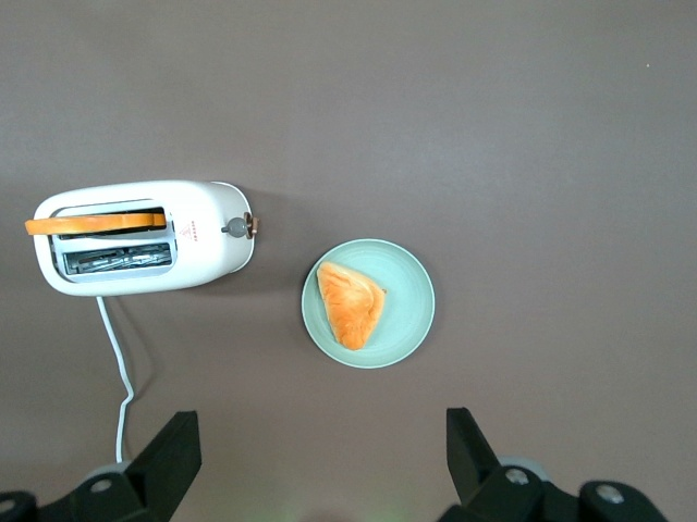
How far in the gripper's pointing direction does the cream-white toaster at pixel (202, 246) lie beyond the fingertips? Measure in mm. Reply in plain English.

Depth-wise, along the approach, the cream-white toaster at pixel (202, 246) lies in front of the fingers by 335 millimetres.

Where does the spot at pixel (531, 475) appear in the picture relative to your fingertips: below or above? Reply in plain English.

The spot at pixel (531, 475) appears below the fingertips in the picture.

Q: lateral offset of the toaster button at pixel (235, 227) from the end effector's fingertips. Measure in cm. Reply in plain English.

Centering the tool tip on the toaster button at pixel (235, 227) calls for a sideways translation of 13.2 centimetres left.

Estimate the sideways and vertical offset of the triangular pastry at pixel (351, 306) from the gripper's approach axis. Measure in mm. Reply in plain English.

The in-plane displacement from the gripper axis to the triangular pastry at pixel (351, 306) amounts to 4 millimetres right and 67 millimetres down.

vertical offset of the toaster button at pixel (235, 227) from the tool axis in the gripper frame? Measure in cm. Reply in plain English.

The up/down offset of the toaster button at pixel (235, 227) from the tool axis, in the gripper's own frame, is 4.9 centimetres up.

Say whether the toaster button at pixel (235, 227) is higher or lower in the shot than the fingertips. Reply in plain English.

The toaster button at pixel (235, 227) is higher in the shot.

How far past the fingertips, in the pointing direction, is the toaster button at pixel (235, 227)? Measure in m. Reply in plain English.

Along where the gripper points, the separation between its tips and the toaster button at pixel (235, 227) is 0.354 metres.

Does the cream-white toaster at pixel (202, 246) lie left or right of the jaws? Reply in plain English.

To center on the cream-white toaster at pixel (202, 246), the arm must translate left.

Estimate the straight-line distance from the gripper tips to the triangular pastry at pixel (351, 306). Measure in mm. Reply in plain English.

The gap between the jaw tips and the triangular pastry at pixel (351, 306) is about 449 millimetres.

